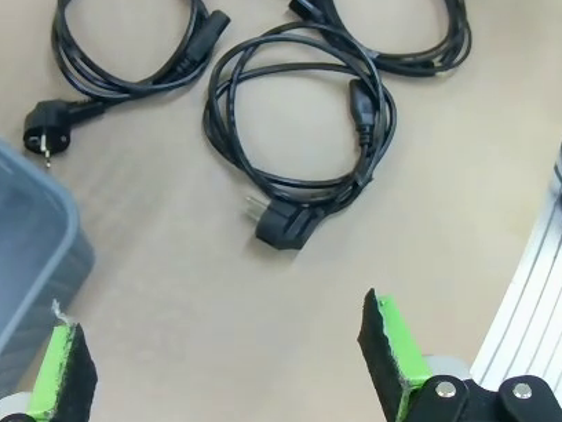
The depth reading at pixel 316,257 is 0.394 m.
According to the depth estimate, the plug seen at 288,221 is 0.362 m from the camera.
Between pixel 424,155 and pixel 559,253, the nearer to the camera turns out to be pixel 424,155.
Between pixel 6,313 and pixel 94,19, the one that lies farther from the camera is pixel 94,19.
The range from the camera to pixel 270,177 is 0.393 m.
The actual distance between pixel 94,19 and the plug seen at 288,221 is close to 0.248 m.
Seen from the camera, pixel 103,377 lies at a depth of 0.343 m.
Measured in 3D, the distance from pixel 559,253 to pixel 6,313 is 0.655 m.
